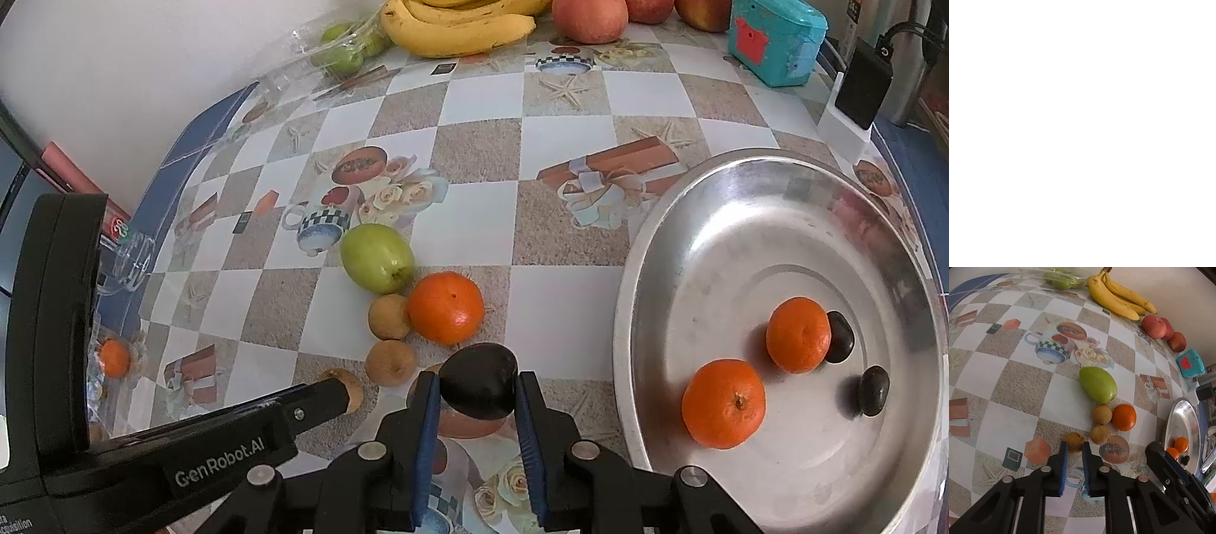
what is distance of the point at (1126, 423) to the camera
approx. 14.9 cm

Answer this for the image: the point at (968, 435) closer to the camera than the point at (1117, 346)?
yes

what is distance of the point at (1002, 336) to the camera
approx. 14.7 cm

